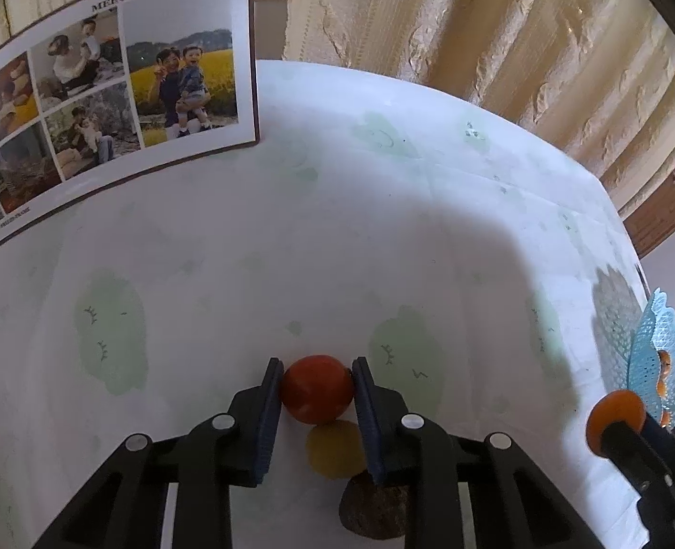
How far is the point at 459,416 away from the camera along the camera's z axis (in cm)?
13.4

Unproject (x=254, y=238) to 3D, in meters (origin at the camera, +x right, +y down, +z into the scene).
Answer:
(-0.046, -0.020, 0.157)

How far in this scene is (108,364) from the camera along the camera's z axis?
107mm

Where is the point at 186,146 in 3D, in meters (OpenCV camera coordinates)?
(-0.101, -0.089, 0.168)

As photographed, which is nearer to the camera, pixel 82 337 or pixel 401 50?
pixel 82 337

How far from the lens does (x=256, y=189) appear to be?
6.83 inches

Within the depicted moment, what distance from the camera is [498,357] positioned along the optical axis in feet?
0.51

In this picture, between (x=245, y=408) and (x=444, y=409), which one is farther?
(x=444, y=409)

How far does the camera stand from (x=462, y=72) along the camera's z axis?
15.85 inches

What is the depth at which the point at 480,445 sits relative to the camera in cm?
7.1

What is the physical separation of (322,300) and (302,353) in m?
0.03

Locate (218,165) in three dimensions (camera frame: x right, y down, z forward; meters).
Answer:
(-0.079, -0.075, 0.178)

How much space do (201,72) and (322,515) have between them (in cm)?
25.3

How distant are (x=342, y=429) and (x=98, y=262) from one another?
0.16 metres

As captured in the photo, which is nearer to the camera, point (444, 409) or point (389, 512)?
point (389, 512)

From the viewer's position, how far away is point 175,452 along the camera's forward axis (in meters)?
0.06

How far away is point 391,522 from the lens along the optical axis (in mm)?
85

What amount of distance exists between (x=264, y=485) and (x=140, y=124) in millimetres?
217

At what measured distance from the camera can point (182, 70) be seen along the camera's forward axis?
0.13m

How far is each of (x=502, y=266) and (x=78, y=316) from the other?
27.2 centimetres

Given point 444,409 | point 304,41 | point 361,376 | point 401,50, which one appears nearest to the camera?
point 361,376

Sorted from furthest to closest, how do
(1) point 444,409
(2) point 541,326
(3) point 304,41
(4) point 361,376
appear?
1. (3) point 304,41
2. (2) point 541,326
3. (1) point 444,409
4. (4) point 361,376

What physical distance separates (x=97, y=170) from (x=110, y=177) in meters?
0.01
